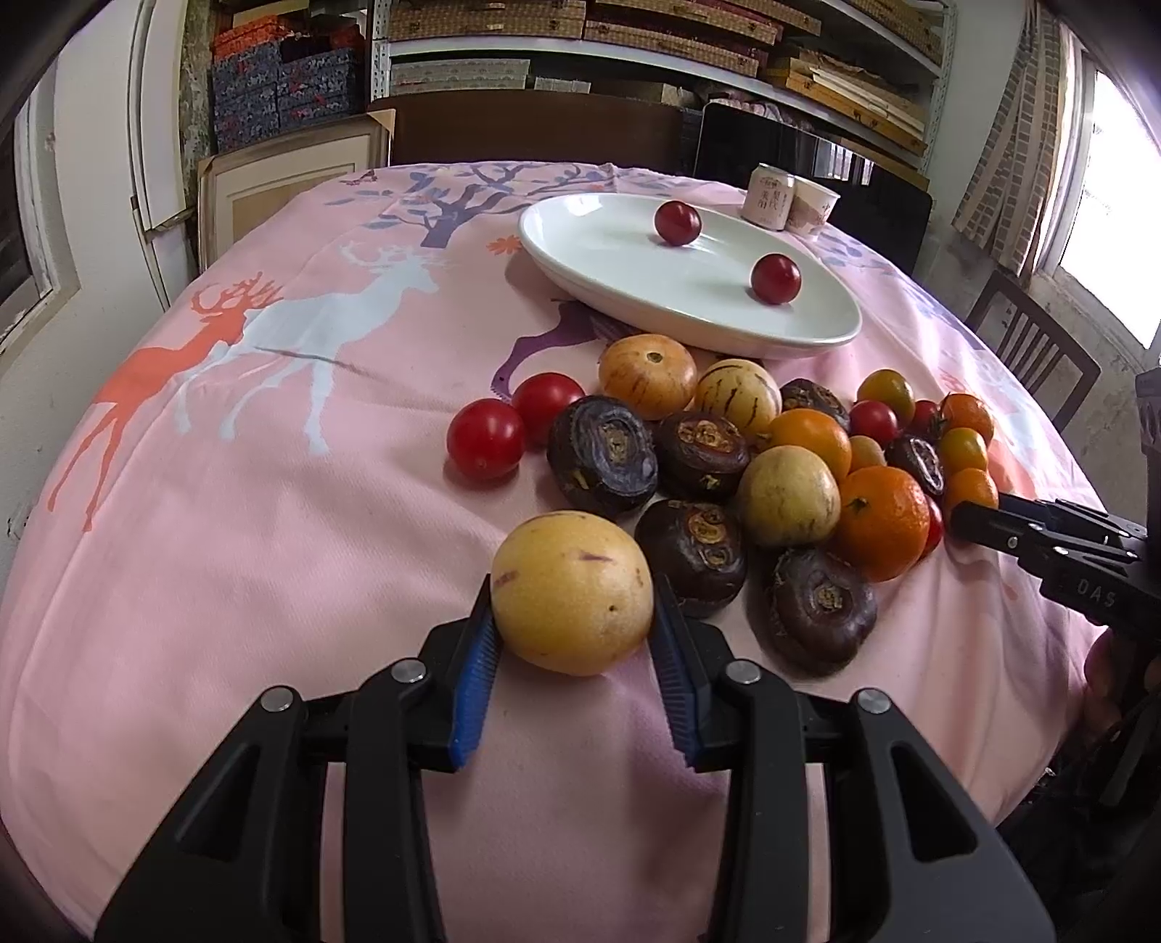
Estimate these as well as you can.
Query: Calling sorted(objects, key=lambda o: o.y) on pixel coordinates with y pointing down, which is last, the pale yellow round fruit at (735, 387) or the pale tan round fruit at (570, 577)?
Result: the pale tan round fruit
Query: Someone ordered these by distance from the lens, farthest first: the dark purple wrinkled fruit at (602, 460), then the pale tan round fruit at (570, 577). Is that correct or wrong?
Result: correct
